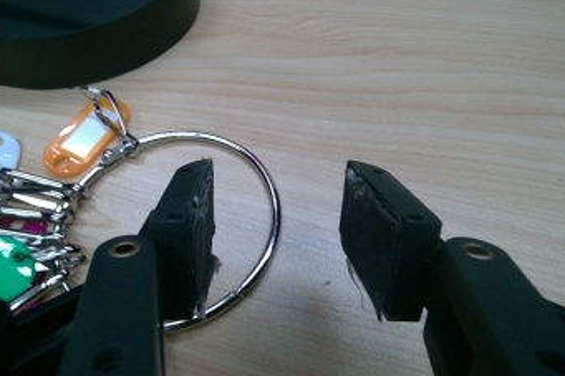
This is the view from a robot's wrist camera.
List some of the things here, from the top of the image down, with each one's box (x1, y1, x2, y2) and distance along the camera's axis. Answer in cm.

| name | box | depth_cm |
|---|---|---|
| silver metal clasp | [76, 86, 139, 192] | 15.8 |
| orange key tag | [43, 98, 129, 177] | 16.3 |

